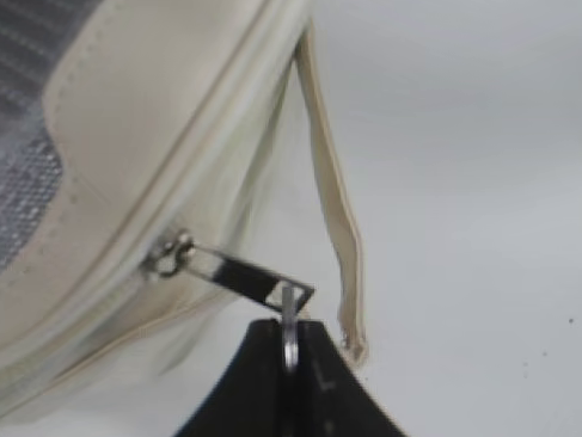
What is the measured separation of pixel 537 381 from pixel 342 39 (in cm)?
17.6

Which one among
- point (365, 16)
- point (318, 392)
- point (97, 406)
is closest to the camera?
point (318, 392)

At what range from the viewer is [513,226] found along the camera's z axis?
0.871 ft

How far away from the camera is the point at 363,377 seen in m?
0.245

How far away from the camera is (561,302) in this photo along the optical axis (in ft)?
0.844

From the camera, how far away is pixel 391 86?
0.921ft

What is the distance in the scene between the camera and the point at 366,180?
0.268 meters

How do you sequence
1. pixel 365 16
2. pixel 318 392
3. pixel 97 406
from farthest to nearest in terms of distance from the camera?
pixel 365 16 > pixel 97 406 > pixel 318 392

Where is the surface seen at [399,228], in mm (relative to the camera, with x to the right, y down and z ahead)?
(48, 4, 262)

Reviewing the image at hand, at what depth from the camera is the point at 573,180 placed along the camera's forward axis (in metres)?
0.272

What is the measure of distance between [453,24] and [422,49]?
0.021 m

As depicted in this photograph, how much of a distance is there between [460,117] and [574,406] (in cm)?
13.2

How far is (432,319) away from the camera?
0.829ft

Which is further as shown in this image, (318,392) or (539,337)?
(539,337)

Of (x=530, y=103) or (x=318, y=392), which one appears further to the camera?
(x=530, y=103)

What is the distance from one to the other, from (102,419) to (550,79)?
0.253 m

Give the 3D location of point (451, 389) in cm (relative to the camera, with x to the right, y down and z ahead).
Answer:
(6.5, 7.0, 24.6)

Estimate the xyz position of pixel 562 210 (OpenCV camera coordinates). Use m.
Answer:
(0.121, -0.004, 0.269)

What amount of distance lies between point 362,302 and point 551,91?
0.138 m

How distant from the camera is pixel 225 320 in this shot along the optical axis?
251 mm

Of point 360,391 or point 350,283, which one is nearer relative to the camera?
point 360,391

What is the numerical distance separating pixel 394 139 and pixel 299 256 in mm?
71

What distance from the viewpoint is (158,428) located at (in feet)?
0.775
